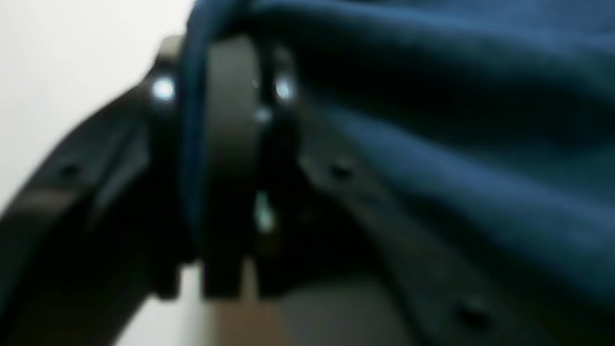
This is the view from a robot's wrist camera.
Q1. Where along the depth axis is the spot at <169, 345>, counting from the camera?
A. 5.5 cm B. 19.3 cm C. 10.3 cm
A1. B.

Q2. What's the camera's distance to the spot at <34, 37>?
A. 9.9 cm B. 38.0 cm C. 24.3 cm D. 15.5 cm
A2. C.

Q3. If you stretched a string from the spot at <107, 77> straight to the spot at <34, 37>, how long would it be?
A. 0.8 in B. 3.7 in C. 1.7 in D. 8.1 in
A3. C.

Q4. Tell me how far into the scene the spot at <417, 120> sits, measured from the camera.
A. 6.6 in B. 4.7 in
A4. A.

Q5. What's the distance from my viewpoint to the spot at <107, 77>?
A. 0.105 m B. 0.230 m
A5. B.

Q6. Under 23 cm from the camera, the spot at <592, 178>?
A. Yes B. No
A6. A.

